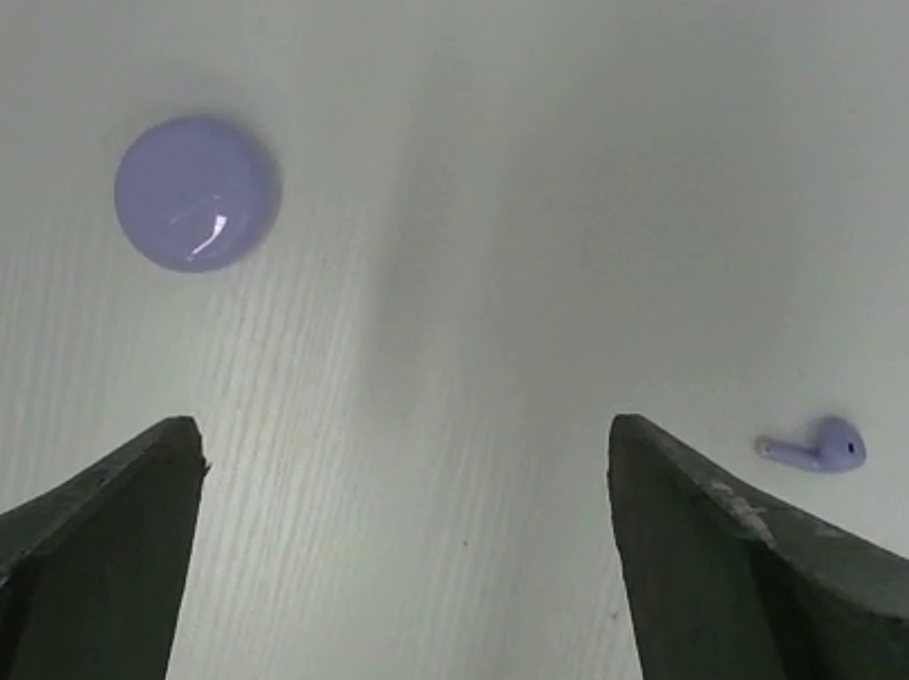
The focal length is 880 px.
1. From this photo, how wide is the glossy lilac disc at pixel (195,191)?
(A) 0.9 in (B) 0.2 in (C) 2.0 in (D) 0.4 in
C
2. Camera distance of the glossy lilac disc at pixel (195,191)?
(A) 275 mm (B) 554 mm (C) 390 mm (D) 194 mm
A
